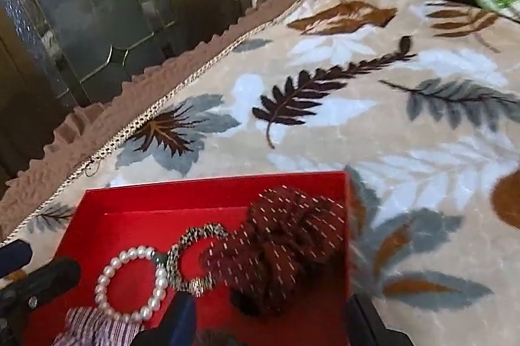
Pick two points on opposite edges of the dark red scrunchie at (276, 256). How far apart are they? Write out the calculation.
Actual span ≈ 6.4 cm
Edges: (246, 213), (314, 281)
Apparent span = √((314 - 246)² + (281 - 213)²) = 96 px
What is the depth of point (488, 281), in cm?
20.0
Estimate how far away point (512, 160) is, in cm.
23.9
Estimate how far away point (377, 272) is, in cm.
22.8
